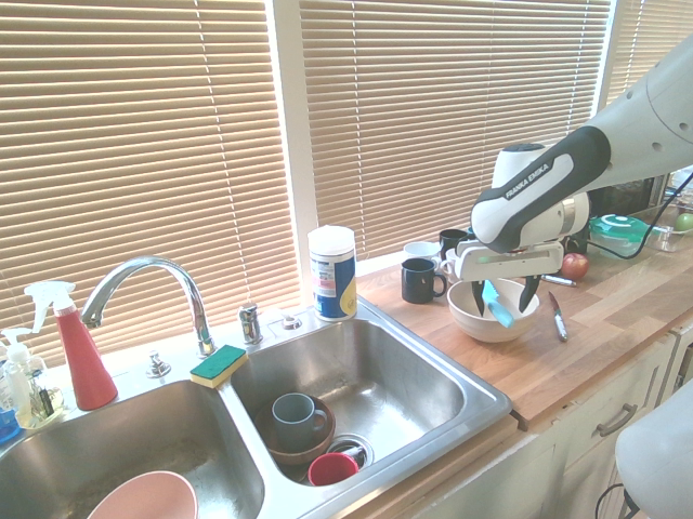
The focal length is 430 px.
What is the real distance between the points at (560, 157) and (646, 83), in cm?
10.6
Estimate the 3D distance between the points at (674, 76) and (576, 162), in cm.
11.5
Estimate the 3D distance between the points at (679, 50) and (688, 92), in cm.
4.6
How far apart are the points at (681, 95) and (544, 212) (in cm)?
19.5
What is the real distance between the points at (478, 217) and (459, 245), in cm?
15.9
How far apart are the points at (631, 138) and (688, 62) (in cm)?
8.1
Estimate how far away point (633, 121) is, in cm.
44.7
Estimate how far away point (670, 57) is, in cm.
41.4
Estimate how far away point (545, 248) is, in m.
0.785
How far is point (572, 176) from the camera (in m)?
0.499
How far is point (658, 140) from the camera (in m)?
0.435
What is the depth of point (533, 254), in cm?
80.6
